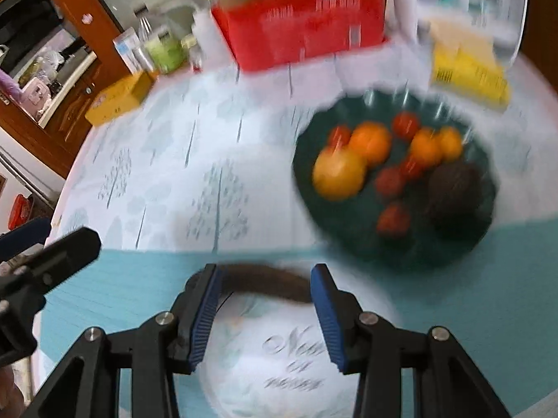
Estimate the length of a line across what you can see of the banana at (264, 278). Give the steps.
Actual span ~ 2.7 cm
Edges: (262, 294), (266, 264)
Span in the image = sqrt((266 - 262)**2 + (294 - 264)**2) = 30 px
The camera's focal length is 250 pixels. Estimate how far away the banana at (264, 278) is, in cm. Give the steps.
Distance = focal length * actual span / span in the image = 250 * 2.7 / 30 = 22.5 cm
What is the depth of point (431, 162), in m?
0.22
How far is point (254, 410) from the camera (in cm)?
18.6
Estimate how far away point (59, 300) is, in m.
0.32
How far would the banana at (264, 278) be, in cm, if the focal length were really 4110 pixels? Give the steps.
Distance = focal length * actual span / span in the image = 4110 * 2.7 / 30 = 369.9 cm
